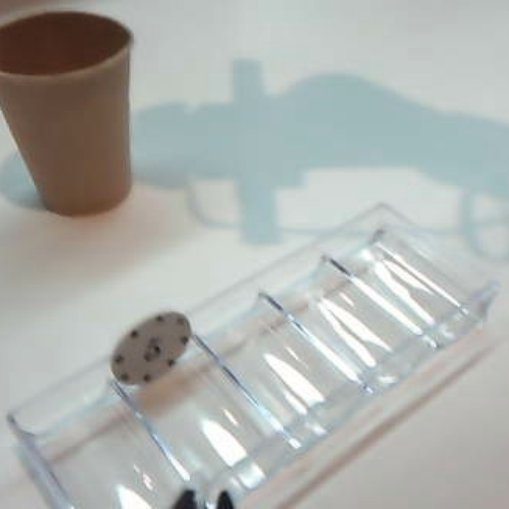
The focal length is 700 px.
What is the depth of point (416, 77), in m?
0.507
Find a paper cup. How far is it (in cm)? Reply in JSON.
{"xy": [59, 112], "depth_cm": 33.7}
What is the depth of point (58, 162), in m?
0.363
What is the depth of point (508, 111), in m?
0.473
